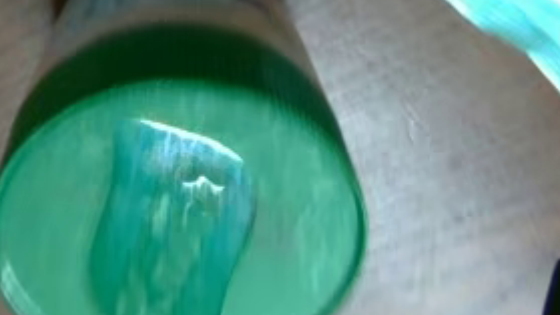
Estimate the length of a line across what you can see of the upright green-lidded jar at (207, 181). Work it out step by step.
Real size ≈ 6.2 cm
Endpoints: (24, 105), (361, 245)
Size in pixels = √((361 - 24)² + (245 - 105)²) = 365 px
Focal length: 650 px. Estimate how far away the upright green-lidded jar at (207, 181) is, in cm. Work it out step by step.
Depth = focal length × real size / size in pixels = 650 × 6.2 / 365 = 11.0 cm
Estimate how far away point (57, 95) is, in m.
0.106
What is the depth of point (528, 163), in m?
0.207
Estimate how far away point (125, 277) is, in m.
0.112
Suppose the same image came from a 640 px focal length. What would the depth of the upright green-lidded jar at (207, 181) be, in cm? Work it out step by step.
Depth = focal length × real size / size in pixels = 640 × 6.2 / 365 = 10.9 cm
